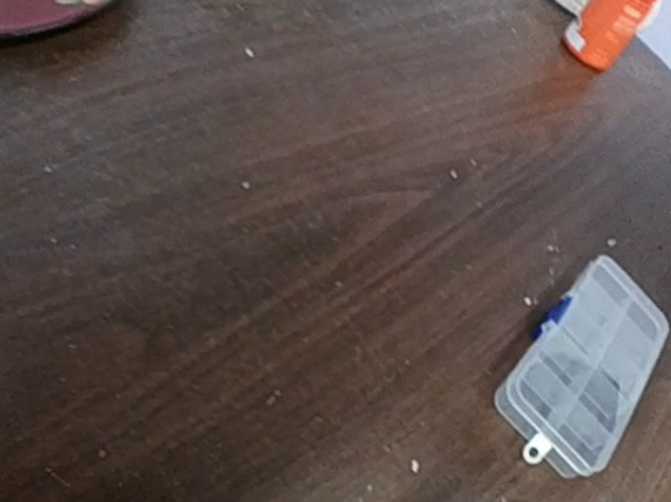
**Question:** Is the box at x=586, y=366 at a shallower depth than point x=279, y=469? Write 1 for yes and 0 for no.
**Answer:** 0

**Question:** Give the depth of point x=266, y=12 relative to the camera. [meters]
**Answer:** Roughly 0.379 m from the viewpoint.

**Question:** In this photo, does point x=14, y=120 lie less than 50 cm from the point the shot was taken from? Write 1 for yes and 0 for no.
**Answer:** 1

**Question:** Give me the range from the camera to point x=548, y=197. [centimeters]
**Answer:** About 35.9 cm.

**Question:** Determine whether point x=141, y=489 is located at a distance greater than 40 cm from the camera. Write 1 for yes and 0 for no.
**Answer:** 0

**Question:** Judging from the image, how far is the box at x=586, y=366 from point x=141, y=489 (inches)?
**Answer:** Estimated: 8.7 in.

